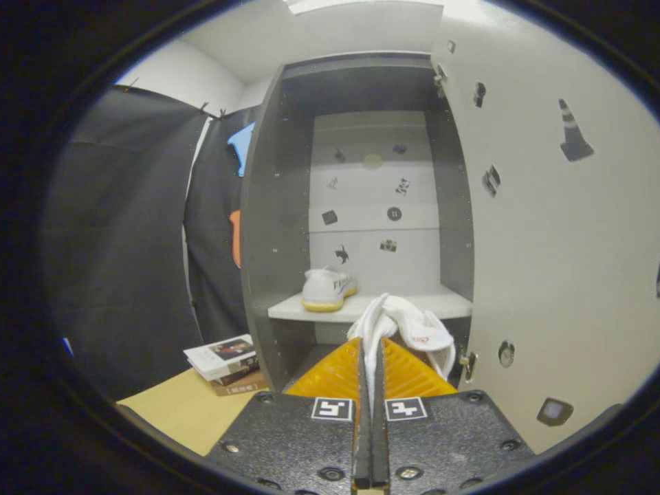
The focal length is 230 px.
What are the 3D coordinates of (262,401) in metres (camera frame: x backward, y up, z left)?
(-0.067, -0.069, 0.031)

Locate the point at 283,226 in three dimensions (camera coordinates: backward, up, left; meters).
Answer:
(-0.447, 0.048, 0.094)

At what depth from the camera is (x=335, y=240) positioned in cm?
58.3

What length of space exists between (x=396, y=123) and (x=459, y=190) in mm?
375

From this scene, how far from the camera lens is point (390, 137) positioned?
568mm

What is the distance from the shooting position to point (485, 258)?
23.7 centimetres

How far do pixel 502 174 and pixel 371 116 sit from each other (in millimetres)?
562

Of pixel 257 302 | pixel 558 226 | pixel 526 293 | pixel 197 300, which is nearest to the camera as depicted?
pixel 558 226

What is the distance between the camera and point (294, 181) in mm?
503

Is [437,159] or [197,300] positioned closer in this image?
[437,159]

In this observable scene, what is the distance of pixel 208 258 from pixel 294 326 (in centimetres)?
63.7

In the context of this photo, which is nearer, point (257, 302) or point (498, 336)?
point (498, 336)

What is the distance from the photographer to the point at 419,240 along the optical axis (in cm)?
52.9

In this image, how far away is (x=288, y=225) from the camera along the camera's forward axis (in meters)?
0.471

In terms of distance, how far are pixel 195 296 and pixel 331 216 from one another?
78.3cm

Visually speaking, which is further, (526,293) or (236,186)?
(236,186)

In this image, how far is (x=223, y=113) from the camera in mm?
958

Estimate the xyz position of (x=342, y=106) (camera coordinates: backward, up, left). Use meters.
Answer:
(-0.553, 0.489, -0.016)

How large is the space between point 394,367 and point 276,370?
12.99 inches

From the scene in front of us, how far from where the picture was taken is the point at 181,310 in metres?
0.813

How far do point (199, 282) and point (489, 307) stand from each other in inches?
41.67

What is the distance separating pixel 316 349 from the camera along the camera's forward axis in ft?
1.717

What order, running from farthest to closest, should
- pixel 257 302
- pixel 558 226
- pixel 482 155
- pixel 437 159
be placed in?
1. pixel 437 159
2. pixel 257 302
3. pixel 482 155
4. pixel 558 226
